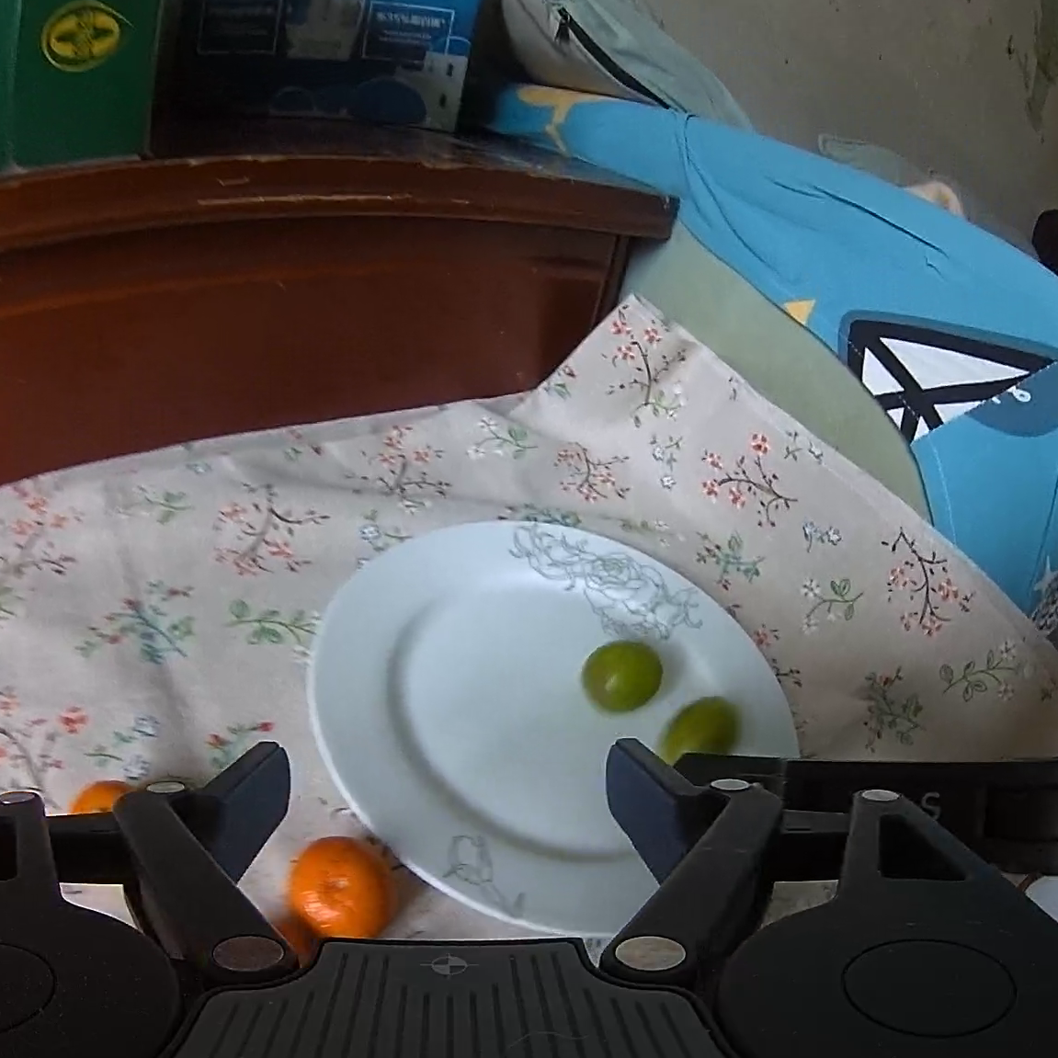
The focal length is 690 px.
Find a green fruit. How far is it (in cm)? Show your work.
Position in the image: (620, 676)
Edge pixels: (581, 676), (662, 676)
Apparent size = 662 - 581 = 81 px
Real size ~ 3.3 cm
Distance from the camera = focal length * real size / apparent size = 690 * 3.3 / 81 = 28.1 cm
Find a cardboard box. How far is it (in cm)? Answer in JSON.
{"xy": [278, 34], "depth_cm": 38.4}
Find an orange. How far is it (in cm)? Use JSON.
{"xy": [339, 888], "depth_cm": 18.1}
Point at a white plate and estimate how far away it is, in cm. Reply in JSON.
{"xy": [457, 726], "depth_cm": 25.7}
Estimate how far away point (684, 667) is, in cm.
29.9
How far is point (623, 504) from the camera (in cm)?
39.5
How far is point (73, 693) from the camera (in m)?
0.236
